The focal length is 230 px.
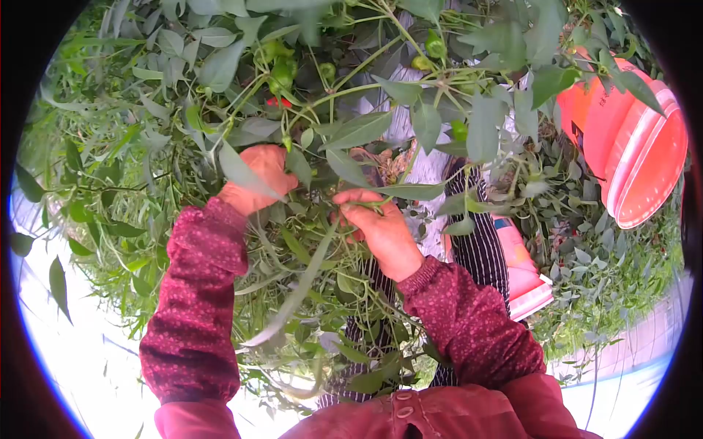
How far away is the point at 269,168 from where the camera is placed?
0.818ft

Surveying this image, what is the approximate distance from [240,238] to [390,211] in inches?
6.92

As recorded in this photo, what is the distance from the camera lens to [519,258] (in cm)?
49.2

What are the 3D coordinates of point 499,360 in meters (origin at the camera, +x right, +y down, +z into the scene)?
(0.166, 0.160, 0.184)

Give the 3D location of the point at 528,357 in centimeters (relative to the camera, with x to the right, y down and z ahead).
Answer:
(20.0, 15.6, 16.5)

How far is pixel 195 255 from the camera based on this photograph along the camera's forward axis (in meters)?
0.188

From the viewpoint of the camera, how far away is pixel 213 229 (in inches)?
7.72

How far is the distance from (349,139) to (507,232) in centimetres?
62.1

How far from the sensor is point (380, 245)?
0.244m

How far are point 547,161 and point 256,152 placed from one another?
759mm

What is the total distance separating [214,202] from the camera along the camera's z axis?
0.692ft

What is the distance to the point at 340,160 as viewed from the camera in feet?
0.628

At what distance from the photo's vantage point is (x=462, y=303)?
8.65 inches

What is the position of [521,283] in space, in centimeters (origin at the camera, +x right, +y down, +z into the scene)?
(45.2, 16.7, 47.3)

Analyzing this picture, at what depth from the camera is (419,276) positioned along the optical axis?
23.8 cm
